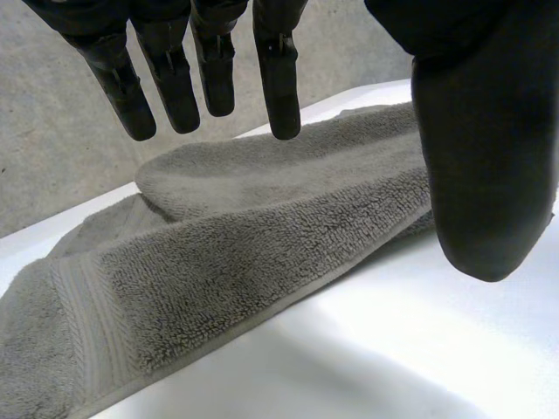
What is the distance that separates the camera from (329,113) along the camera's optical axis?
30.58 inches

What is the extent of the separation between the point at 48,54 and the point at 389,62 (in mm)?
953

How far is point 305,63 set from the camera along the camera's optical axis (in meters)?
0.907

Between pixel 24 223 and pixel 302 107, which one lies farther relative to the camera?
pixel 302 107

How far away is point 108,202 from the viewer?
61.3 cm

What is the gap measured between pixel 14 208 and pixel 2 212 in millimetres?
18

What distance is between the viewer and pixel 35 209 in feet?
1.952

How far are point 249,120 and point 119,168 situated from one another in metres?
0.321

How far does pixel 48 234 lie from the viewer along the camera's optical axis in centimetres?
54.3

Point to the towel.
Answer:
[245,263]

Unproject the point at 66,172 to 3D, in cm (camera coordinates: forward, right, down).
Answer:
(61.6, -38.7, -7.3)

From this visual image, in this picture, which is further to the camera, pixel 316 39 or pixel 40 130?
pixel 316 39

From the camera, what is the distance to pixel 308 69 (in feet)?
3.015

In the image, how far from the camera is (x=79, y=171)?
62.8cm

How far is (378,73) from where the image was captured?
1.092m

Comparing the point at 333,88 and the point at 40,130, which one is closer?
the point at 40,130

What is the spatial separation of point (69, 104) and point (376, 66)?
87.6 centimetres

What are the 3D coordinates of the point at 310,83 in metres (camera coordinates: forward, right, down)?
(0.928, 0.082, -0.351)
